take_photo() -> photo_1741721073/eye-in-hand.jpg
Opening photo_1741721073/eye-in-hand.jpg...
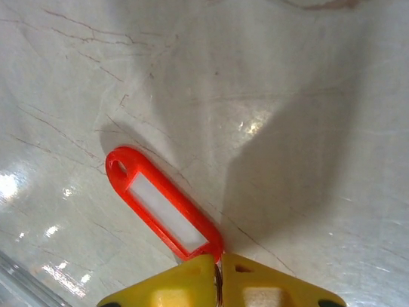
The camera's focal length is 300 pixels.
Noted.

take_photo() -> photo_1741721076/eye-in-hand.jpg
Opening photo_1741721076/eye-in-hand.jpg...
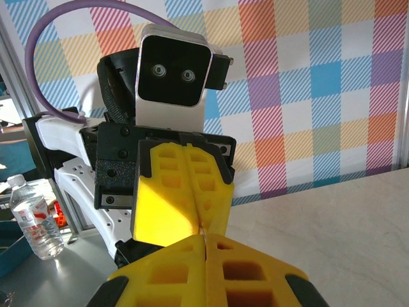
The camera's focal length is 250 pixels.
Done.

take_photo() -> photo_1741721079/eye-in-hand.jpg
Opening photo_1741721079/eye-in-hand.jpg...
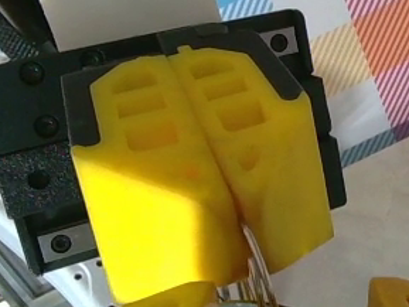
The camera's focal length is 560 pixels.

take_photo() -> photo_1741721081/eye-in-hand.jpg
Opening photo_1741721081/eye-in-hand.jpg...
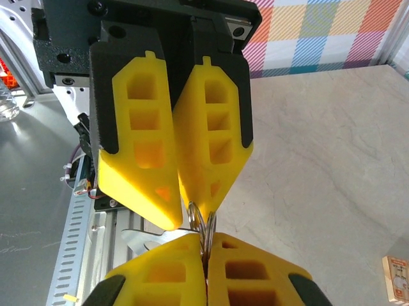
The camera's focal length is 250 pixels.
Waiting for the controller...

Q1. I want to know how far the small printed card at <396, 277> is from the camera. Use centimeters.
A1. Approx. 34.5 cm.

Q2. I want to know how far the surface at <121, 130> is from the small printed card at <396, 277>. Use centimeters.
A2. Approx. 43.5 cm.

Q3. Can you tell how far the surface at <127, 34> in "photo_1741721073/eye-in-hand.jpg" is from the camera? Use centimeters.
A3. Approx. 7.1 cm.

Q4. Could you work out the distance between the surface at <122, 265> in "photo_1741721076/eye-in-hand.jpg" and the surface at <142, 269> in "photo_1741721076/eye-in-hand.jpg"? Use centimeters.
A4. Approx. 36.9 cm.

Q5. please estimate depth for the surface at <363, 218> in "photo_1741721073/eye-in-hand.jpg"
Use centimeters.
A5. Approx. 6.2 cm.

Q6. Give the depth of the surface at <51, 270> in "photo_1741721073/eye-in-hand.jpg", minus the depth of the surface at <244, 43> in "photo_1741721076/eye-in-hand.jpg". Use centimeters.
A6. -42.9 cm.

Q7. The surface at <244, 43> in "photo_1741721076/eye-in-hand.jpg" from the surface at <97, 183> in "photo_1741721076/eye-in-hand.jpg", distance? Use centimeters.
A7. Approx. 57.9 cm.

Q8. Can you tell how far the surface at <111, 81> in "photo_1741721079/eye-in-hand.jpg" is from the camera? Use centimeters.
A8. Approx. 13.4 cm.

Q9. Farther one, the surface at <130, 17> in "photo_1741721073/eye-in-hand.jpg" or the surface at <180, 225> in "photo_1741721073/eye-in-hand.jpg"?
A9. The surface at <180, 225> in "photo_1741721073/eye-in-hand.jpg".

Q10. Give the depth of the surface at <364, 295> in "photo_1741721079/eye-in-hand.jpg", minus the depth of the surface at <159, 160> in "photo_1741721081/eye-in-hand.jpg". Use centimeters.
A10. 45.0 cm.

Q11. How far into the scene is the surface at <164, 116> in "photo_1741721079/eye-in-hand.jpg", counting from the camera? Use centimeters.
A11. Approx. 11.9 cm.

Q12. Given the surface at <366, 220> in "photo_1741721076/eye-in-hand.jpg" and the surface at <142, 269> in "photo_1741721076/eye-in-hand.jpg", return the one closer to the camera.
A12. The surface at <142, 269> in "photo_1741721076/eye-in-hand.jpg".

